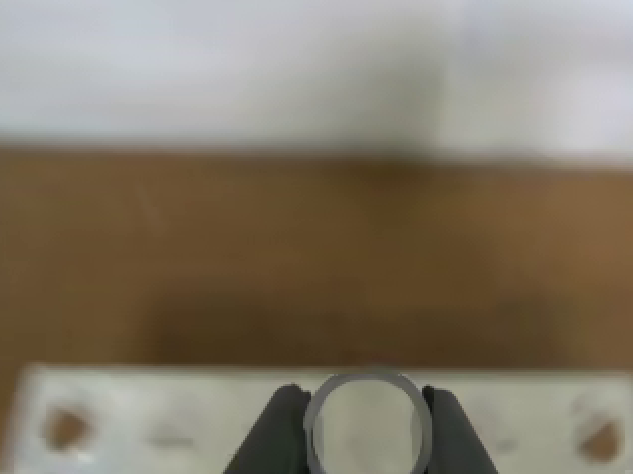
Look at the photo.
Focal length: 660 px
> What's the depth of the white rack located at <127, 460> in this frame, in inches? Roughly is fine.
Close to 8 in.
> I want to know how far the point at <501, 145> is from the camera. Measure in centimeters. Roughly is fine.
Maybe 33 cm.
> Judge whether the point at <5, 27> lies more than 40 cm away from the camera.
No
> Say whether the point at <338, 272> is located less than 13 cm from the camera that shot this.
No
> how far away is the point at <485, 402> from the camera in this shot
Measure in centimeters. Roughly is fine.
I'd estimate 19 cm.
